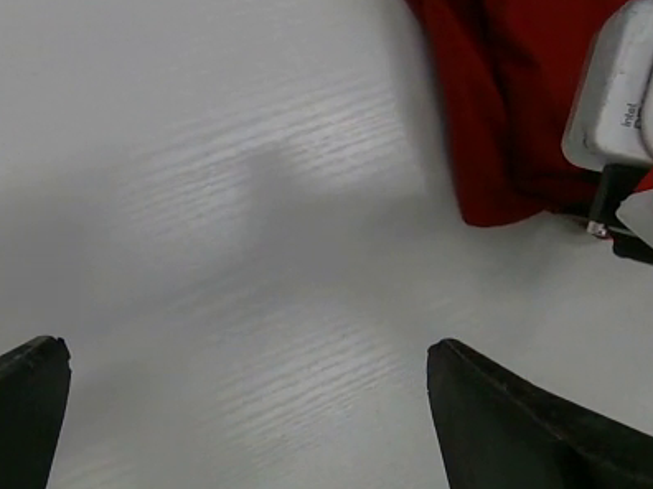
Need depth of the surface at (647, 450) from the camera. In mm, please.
Depth: 83mm.

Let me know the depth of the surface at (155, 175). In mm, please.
Roughly 242mm from the viewpoint.

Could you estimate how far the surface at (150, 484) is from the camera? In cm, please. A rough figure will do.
The surface at (150, 484) sits about 24cm away.

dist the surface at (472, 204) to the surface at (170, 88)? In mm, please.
The distance is about 142mm.

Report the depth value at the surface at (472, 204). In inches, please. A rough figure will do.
Close to 12in.

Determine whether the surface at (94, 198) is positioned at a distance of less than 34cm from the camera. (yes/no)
Yes.

